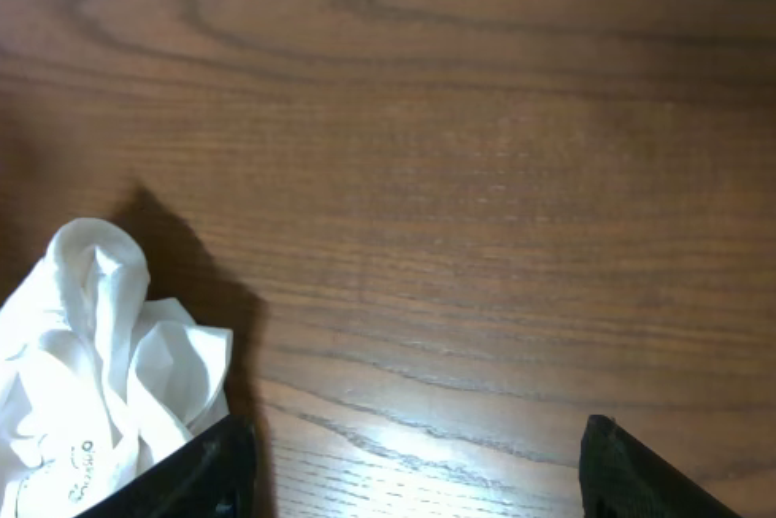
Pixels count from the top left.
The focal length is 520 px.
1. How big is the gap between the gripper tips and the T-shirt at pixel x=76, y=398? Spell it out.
two hundred thirty-seven millimetres
